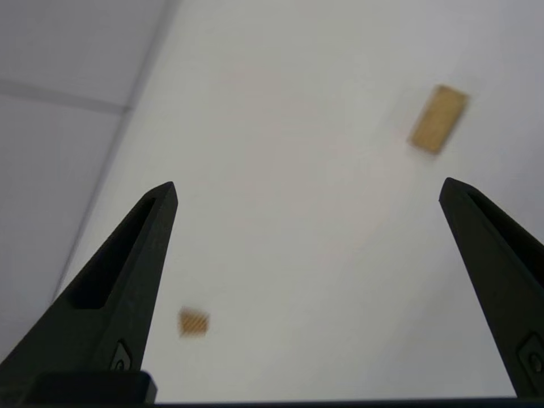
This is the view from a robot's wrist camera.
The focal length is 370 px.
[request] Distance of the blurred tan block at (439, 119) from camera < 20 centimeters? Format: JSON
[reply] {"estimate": false}
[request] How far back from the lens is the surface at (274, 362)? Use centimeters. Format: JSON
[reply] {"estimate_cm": 46.5}
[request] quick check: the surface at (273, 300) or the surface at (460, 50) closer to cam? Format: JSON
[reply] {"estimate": "surface at (460, 50)"}
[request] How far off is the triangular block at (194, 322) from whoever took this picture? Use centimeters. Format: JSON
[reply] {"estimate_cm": 50.0}
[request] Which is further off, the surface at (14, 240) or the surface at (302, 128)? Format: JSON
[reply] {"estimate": "surface at (14, 240)"}
